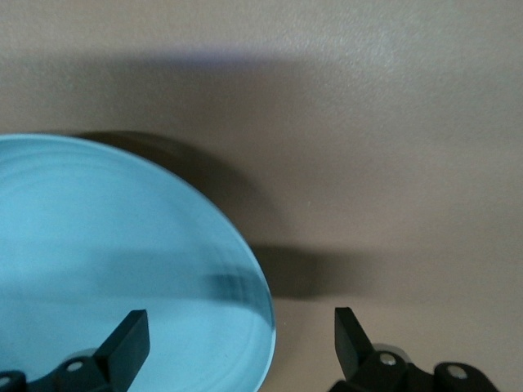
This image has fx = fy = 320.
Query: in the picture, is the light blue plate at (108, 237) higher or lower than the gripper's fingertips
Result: higher
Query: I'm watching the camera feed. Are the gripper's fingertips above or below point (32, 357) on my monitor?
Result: above
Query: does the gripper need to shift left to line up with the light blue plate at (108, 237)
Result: yes
